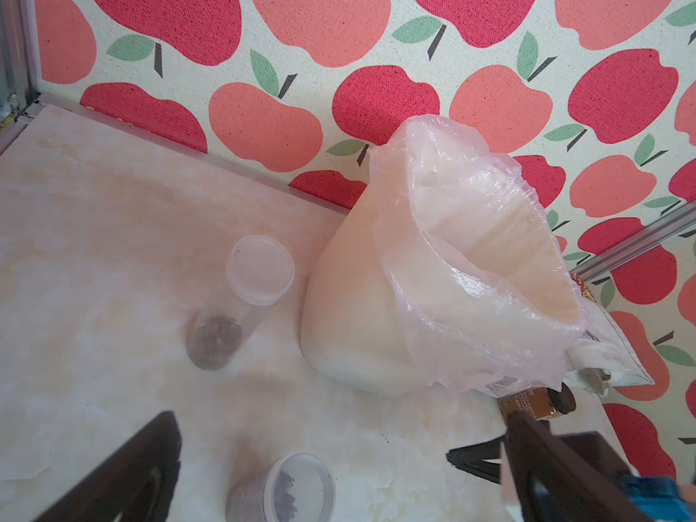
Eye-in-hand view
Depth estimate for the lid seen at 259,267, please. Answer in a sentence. Seen from the camera, the lid seen at 259,267 lies at a depth of 10.6 inches.
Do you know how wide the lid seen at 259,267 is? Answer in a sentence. The lid seen at 259,267 is approximately 2.1 inches in width.
